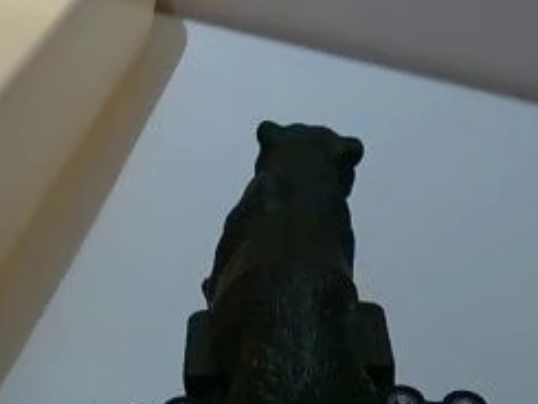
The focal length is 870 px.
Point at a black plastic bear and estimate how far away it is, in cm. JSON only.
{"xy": [279, 288], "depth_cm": 15.3}
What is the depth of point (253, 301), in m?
0.153
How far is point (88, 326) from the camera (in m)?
0.259
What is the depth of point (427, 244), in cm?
31.3
